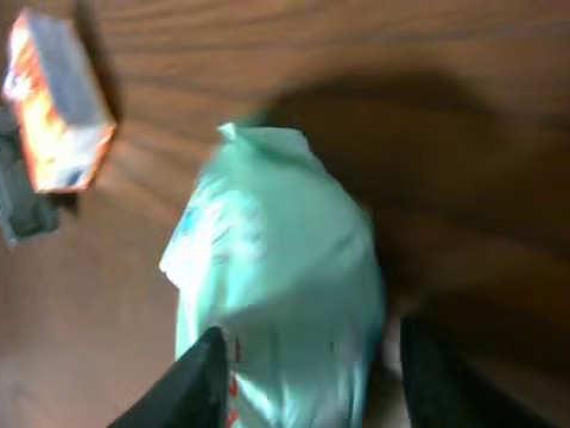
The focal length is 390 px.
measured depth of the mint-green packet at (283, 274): 3.4 inches
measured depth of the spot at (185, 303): 3.9 inches
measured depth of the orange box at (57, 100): 6.8 inches
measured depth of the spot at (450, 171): 3.4 inches
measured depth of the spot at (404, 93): 3.6 inches
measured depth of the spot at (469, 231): 3.3 inches
